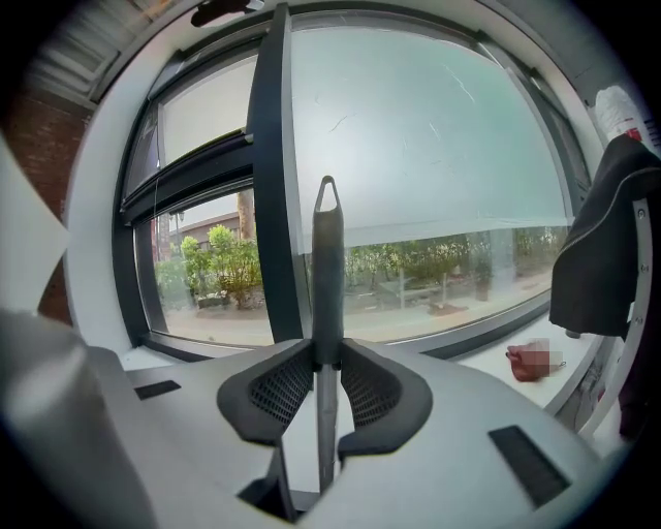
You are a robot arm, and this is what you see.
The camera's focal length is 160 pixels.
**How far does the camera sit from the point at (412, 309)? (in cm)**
Approx. 43.6 centimeters

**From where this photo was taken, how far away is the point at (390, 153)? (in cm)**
Approx. 39.7 centimeters

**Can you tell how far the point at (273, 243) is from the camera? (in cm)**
Approx. 33.1 centimeters

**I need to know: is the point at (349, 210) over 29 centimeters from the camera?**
Yep

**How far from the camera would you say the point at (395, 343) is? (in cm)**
Approx. 42.2 centimeters

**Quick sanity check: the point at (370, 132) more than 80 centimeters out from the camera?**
Nope

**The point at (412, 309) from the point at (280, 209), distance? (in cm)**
Approx. 46.2 centimeters

